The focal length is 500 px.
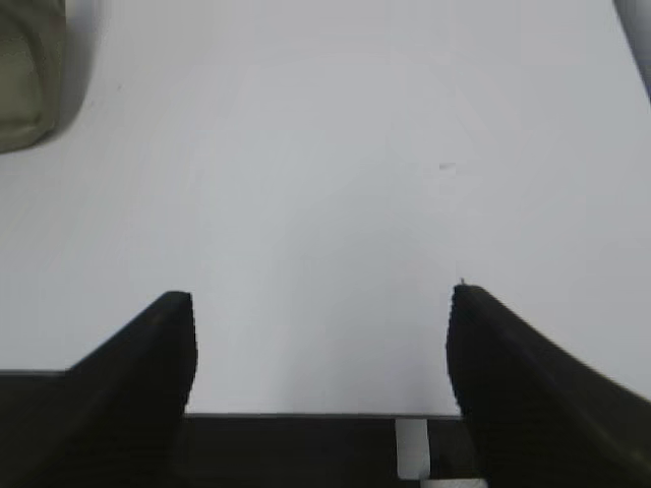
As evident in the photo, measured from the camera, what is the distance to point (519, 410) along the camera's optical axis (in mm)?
85

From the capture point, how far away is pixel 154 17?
1.445 ft

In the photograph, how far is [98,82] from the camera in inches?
16.10

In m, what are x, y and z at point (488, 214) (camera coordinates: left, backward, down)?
(-0.113, -0.350, -0.008)

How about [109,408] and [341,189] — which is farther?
[341,189]

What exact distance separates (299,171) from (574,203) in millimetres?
196

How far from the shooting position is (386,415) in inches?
11.57

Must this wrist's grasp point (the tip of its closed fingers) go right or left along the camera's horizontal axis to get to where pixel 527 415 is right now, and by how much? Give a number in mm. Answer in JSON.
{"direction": "right", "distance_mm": 33}

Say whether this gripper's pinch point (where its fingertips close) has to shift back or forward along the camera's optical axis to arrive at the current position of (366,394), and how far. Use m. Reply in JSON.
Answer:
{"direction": "forward", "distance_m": 0.176}

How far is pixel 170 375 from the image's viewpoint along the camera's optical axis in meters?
0.10

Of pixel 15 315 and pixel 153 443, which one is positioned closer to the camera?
pixel 153 443

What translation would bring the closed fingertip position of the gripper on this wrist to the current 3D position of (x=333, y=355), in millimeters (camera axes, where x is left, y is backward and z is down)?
(-4, -187, 54)

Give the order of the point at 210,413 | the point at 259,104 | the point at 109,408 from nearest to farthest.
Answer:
1. the point at 109,408
2. the point at 210,413
3. the point at 259,104

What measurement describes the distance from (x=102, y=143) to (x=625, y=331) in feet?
1.26

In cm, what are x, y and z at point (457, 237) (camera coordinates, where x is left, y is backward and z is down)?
(-8.9, -34.2, 0.8)

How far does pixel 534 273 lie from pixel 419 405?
0.12 metres

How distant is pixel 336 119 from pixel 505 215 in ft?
0.47

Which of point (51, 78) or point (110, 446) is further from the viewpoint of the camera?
point (51, 78)

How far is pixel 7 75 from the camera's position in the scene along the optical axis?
33.8 centimetres

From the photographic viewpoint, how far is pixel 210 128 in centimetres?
38.7

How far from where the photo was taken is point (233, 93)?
403mm

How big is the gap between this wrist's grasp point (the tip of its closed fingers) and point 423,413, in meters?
0.20

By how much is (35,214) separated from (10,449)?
34.0cm

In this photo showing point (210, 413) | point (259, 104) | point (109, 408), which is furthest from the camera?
point (259, 104)

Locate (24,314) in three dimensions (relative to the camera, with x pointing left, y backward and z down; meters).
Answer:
(0.194, -0.323, 0.057)

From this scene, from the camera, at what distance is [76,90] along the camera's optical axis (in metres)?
0.41

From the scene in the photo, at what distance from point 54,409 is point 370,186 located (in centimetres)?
30.2
